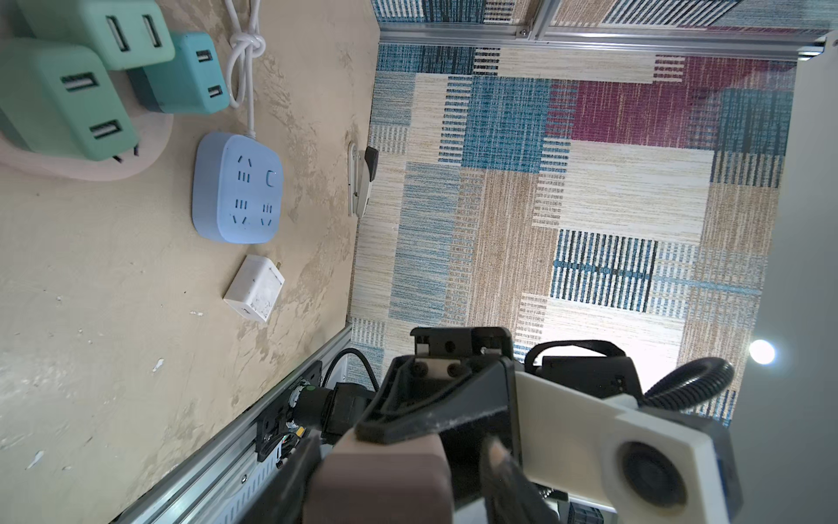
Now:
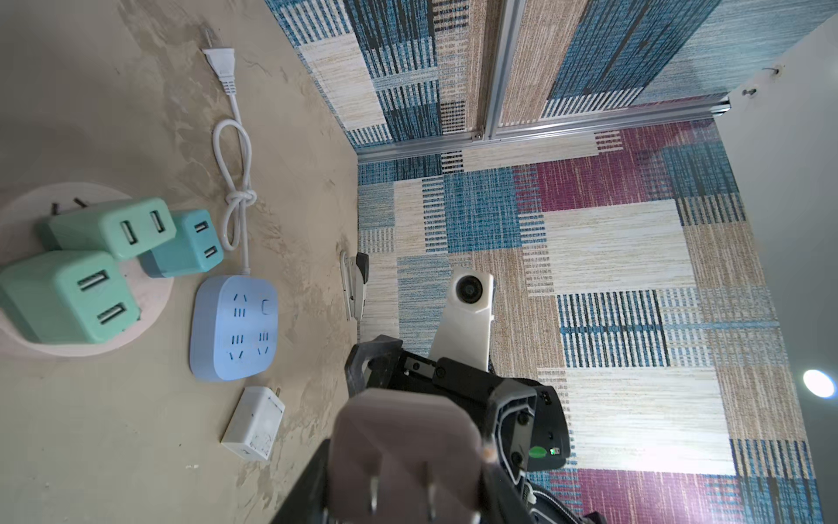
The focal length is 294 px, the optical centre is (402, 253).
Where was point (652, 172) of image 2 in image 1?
[702, 116]
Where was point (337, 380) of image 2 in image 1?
[333, 269]
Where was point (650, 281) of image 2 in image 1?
[656, 232]
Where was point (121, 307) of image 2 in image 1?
[115, 125]
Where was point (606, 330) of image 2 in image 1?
[597, 271]
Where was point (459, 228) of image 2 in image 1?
[478, 141]
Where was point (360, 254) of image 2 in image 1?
[370, 149]
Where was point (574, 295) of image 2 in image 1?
[577, 232]
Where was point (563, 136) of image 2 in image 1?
[620, 53]
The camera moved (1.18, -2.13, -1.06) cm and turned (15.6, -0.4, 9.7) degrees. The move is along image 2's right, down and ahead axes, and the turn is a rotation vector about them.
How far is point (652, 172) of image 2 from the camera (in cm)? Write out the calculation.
Match in image 1: (702, 116)
Lens distortion: small, but non-square pixels can throw off triangulation
Depth by eye ≈ 74.0 cm
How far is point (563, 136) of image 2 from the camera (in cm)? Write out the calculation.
Match in image 1: (620, 53)
Lens distortion: small, but non-square pixels can throw off triangulation
Depth by eye ≈ 79.8 cm
